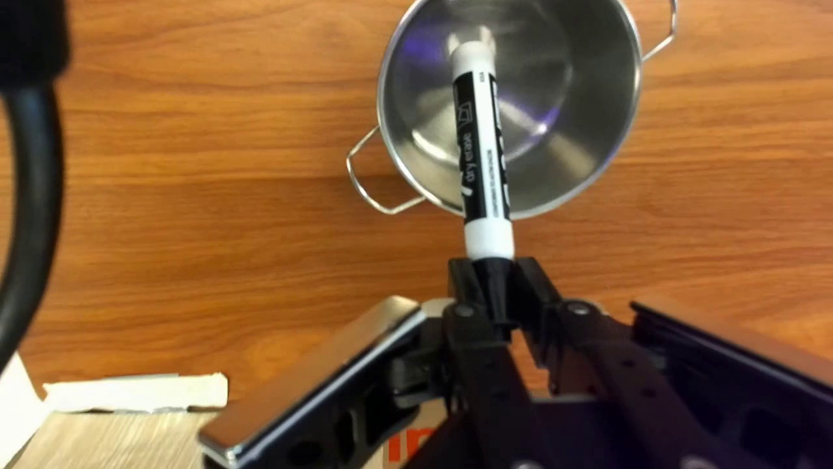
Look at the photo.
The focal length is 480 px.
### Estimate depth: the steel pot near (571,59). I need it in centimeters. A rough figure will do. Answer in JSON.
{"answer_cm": 21}

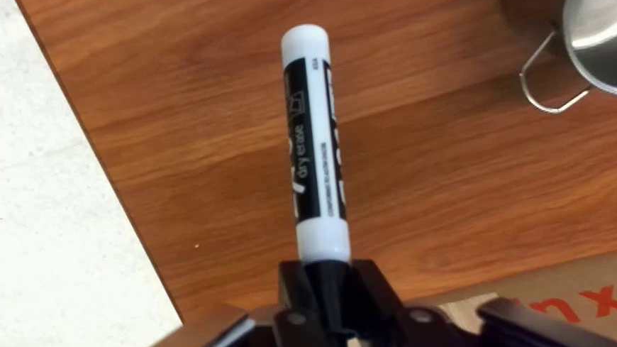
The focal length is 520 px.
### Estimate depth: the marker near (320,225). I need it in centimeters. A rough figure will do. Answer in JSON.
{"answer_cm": 17}

